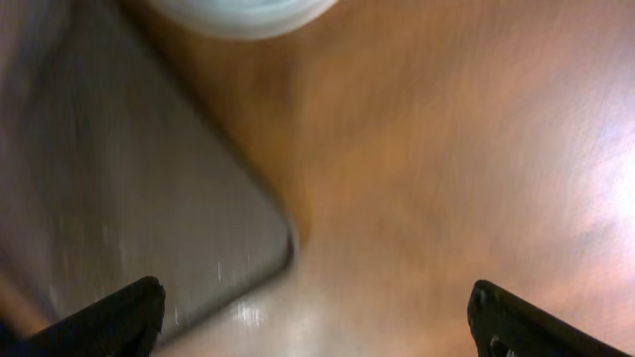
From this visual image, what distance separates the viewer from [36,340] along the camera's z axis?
0.195ft

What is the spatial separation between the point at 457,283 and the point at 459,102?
13.1 cm

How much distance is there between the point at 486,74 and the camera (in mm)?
188

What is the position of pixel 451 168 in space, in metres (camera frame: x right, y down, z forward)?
(0.090, -0.006, 0.211)

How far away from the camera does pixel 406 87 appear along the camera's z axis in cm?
20.5

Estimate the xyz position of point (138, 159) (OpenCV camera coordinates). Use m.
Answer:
(-0.165, -0.017, 0.299)

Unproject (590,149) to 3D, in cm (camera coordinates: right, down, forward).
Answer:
(15.9, -1.6, 18.3)

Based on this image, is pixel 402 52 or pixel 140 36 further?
pixel 140 36

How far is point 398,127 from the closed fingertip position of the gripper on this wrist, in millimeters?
148

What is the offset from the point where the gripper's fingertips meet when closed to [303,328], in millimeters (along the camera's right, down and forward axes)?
(-11, 107, 205)

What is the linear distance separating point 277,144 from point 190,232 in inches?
5.26

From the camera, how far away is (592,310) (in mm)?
211

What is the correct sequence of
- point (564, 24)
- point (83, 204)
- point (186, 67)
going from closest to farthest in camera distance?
point (564, 24) < point (186, 67) < point (83, 204)

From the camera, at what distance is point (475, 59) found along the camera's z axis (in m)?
0.187

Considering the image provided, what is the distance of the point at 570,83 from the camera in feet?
0.577

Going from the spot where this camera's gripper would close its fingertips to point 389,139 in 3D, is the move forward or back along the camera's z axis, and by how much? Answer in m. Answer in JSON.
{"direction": "forward", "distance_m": 0.124}

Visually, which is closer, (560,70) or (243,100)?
(560,70)

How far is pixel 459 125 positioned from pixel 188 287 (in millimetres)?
297

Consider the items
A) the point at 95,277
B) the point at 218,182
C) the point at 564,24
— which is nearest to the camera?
the point at 564,24

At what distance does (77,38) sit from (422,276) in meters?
0.349

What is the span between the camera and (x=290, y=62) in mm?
224

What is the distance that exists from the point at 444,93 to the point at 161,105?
0.223m

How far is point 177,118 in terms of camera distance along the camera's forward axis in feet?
0.886

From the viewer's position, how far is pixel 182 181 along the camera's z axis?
29.0 centimetres

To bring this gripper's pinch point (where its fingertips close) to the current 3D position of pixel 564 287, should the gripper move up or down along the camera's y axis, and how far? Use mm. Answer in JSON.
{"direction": "down", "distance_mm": 38}

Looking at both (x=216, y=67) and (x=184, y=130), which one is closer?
(x=216, y=67)

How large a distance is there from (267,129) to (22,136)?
29.5 cm
